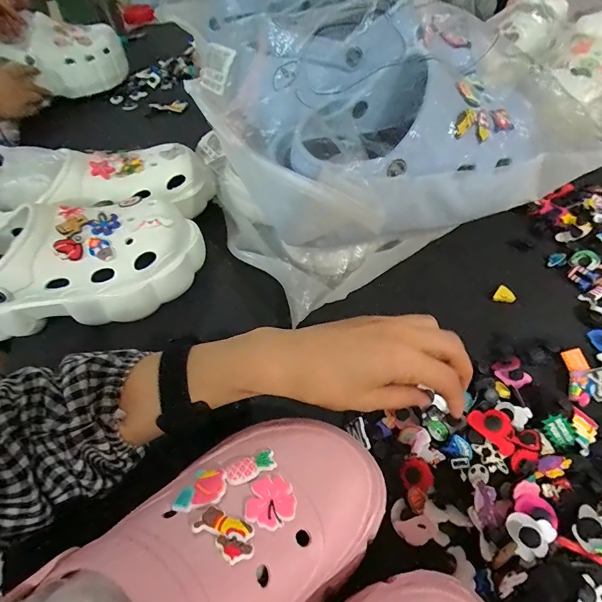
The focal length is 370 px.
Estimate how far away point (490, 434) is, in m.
0.28
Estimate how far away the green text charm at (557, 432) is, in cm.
28.3
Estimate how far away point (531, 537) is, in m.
0.24
